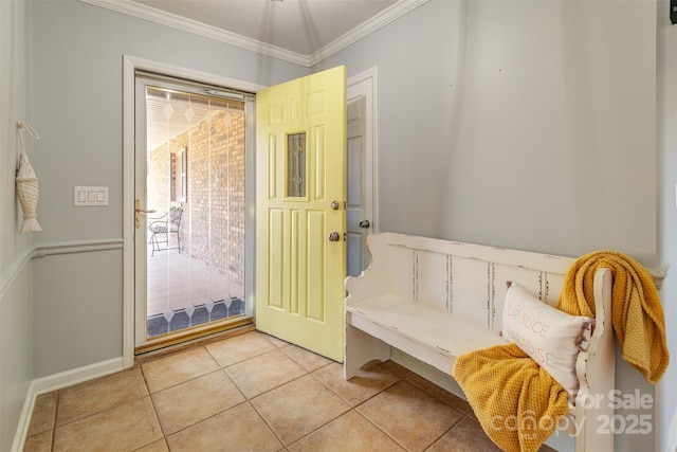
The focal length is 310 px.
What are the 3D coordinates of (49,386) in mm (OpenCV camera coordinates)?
(-1722, 957, 1870)

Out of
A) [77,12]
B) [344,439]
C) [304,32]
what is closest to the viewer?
[344,439]

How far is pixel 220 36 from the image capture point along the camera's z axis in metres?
2.42

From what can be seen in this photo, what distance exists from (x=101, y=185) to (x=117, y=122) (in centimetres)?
43

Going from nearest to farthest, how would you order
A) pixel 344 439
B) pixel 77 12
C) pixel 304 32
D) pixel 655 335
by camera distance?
pixel 655 335
pixel 344 439
pixel 77 12
pixel 304 32

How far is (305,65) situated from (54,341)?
110 inches

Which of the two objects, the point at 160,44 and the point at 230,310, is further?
the point at 230,310

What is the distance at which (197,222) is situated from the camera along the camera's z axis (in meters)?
2.53

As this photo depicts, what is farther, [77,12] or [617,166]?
[77,12]

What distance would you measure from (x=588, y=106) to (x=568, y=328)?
3.06 feet

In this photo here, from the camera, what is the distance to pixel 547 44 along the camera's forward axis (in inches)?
56.9

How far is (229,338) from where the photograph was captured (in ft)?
8.33

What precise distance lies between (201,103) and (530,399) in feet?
8.97

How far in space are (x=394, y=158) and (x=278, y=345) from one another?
5.39 feet

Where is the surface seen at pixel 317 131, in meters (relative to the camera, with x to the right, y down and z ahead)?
(-0.15, -0.66, 2.21)

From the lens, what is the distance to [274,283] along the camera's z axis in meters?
2.51

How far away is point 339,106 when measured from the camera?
2088 mm

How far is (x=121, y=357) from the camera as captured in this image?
2105mm

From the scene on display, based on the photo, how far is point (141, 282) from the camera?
2.24m

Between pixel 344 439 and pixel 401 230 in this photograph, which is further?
pixel 401 230

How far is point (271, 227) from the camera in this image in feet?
8.23

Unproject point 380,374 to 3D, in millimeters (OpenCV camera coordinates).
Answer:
(273, 966, 2051)

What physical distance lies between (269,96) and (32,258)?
6.07 feet
